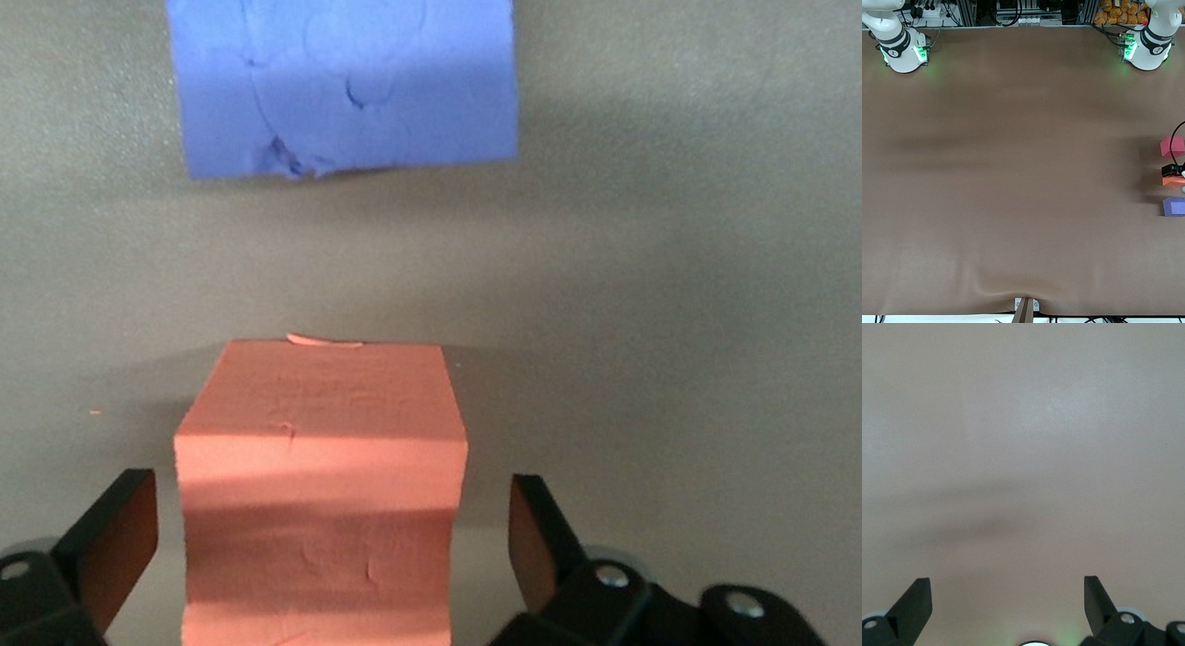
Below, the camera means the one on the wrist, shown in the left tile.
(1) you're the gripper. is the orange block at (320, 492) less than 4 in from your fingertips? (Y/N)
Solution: Y
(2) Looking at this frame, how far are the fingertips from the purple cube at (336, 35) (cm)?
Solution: 12.1 cm
